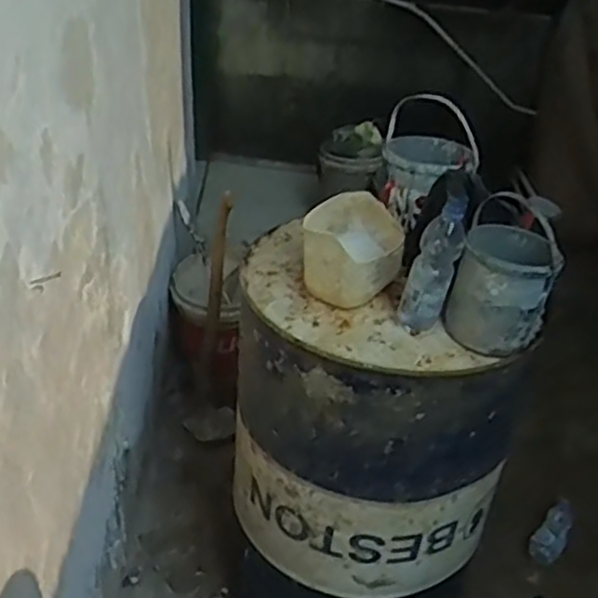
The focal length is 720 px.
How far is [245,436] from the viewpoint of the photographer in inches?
59.90

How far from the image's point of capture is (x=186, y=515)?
7.120 ft

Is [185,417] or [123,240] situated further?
[185,417]

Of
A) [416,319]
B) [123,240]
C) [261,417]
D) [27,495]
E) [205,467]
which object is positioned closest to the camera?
[27,495]

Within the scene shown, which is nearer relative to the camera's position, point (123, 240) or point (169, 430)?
point (123, 240)

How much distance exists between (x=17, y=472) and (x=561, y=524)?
173.5cm

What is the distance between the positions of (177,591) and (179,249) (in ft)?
4.04

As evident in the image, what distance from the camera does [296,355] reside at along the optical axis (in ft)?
4.08

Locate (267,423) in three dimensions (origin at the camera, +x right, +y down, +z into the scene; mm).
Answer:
(-61, 242, 1398)

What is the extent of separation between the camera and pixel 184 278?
274.1 centimetres

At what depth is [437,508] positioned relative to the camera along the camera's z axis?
4.619ft

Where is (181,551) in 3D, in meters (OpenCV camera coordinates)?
(-0.333, 0.719, 2.040)

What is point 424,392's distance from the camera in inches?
46.97

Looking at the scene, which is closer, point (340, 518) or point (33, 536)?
point (33, 536)

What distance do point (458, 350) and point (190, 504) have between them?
4.149ft

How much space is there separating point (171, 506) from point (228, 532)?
19.0 centimetres

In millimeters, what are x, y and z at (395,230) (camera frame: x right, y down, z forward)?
(184, -130, 1374)

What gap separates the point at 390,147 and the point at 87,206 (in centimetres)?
60.3

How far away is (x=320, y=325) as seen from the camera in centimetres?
128.6

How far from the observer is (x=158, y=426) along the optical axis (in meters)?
2.33

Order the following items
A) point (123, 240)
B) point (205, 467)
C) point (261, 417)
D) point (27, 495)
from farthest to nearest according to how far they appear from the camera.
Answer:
point (205, 467) > point (123, 240) > point (261, 417) > point (27, 495)

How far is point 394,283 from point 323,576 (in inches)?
25.07

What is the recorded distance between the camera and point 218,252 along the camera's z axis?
7.241ft
